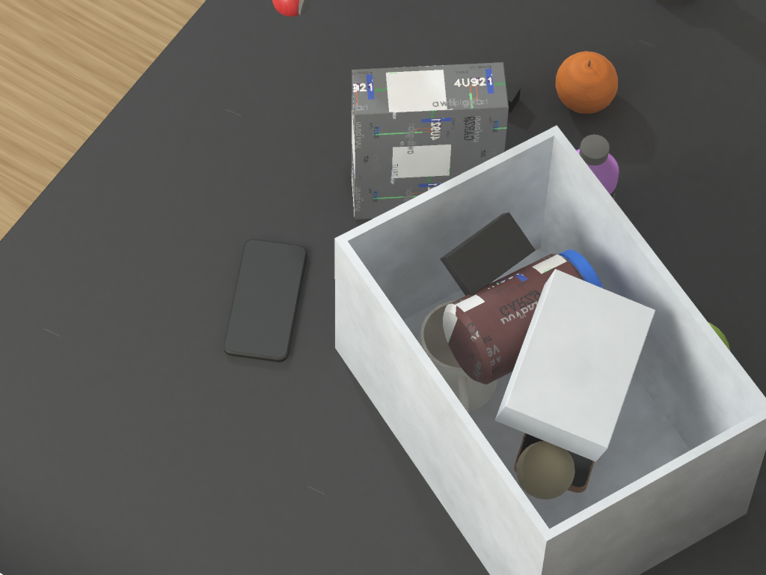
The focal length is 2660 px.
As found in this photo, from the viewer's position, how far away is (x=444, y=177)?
110.89 inches

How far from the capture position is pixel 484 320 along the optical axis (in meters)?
2.60

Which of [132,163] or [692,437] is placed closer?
[692,437]

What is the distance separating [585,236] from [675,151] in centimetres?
25.3

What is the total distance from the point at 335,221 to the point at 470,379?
28.2 cm

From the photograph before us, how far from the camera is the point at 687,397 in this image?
2676 mm

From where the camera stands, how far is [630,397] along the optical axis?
2.77m

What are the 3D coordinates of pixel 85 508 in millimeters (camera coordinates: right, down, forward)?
(-301, 224, 2697)

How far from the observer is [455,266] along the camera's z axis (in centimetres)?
262.6

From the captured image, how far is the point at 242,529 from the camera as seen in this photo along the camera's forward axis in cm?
268.8

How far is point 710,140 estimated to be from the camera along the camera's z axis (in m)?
2.94

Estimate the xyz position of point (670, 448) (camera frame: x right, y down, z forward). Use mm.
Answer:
(296, 166, 2737)

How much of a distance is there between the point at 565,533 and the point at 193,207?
64.9 cm

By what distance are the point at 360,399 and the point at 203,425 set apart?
165 millimetres

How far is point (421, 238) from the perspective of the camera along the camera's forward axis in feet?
8.82

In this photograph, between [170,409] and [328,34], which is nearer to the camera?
[170,409]

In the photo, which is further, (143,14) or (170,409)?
(143,14)

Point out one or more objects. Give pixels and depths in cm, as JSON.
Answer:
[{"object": "ball", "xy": [545, 470], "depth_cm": 255.9}]
